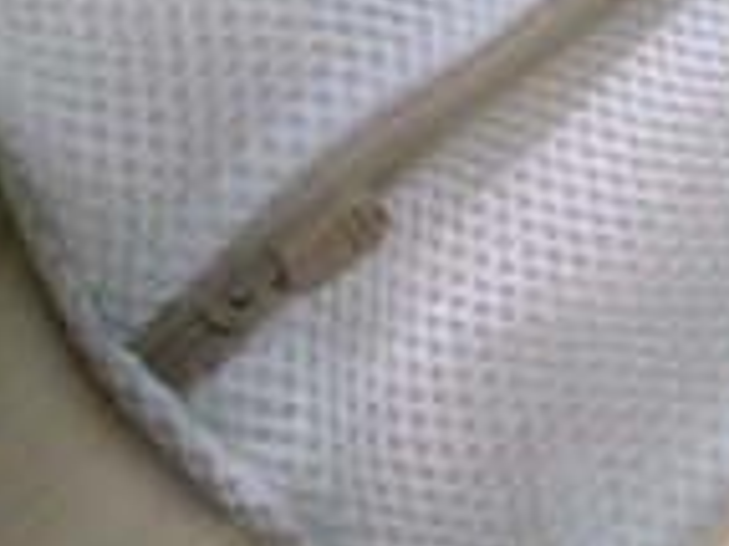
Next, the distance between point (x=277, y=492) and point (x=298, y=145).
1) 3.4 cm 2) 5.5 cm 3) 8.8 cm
2) 5.5 cm

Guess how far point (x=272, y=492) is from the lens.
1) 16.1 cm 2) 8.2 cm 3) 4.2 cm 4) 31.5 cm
1) 16.1 cm

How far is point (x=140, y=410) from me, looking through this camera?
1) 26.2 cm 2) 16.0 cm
2) 16.0 cm

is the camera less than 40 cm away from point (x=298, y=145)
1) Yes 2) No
1) Yes

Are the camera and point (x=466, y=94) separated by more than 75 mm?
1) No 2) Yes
2) Yes

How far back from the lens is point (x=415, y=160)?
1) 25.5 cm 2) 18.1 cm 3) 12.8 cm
2) 18.1 cm

